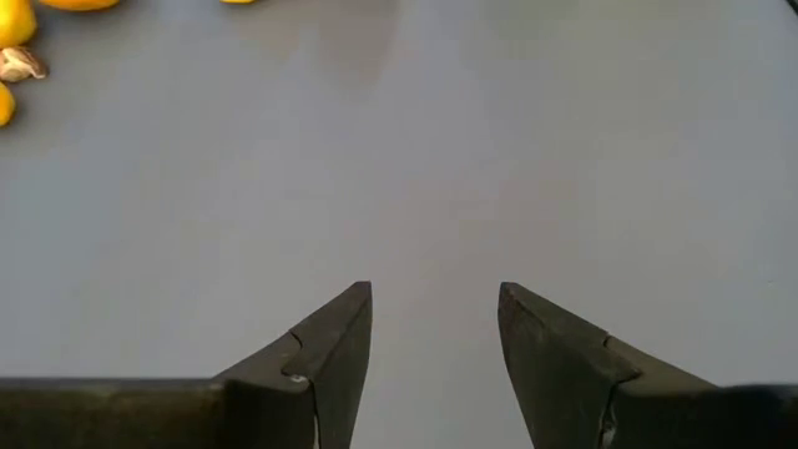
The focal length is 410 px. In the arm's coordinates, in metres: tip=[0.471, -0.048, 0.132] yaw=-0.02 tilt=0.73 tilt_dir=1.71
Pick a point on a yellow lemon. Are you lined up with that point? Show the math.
Yellow lemon: pixel (4, 120)
Going straight down, the gripper lands at: (455, 346)
Gap right in the picture ≈ -0.354 m
Gap up in the picture ≈ 0.179 m
Picture right, in the arm's axes = (cos(yaw), sin(yaw)) = (cos(-0.02), sin(-0.02)) = (1.000, -0.020)
Picture up, in the arm's axes = (-sin(yaw), cos(yaw)) = (0.020, 1.000)
Move = gap right × picture right + gap up × picture up = -0.354 × (1.000, -0.020) + 0.179 × (0.020, 1.000) = (-0.350, 0.186) m
Goal = tip + move = (0.471, -0.048) + (-0.350, 0.186) = (0.121, 0.138) m
Length of the move = √((-0.350)² + 0.186²) = 0.396 m
Lined up (within 0.02 m)? 0.396 ≥ 0.02, so no
